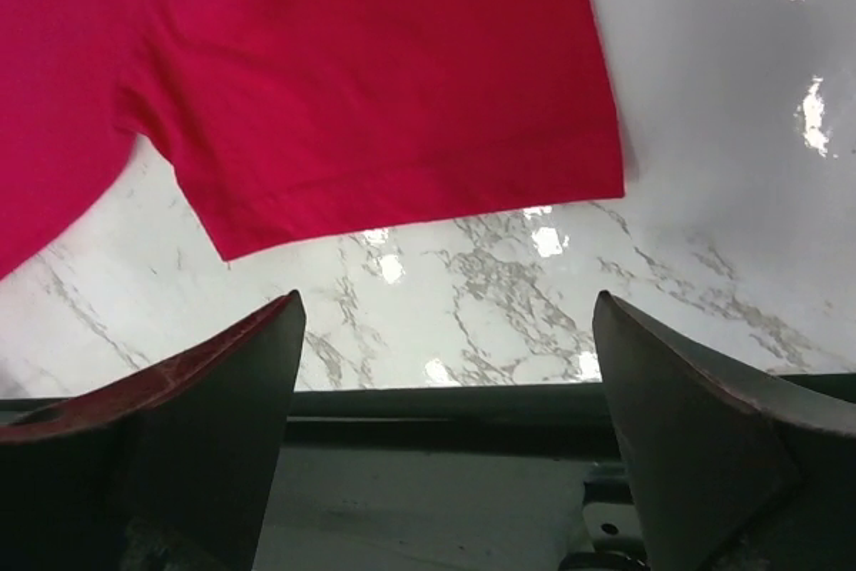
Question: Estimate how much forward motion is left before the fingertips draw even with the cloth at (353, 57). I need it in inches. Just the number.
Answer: 2.8

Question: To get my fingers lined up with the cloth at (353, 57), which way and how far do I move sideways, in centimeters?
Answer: left 2.9

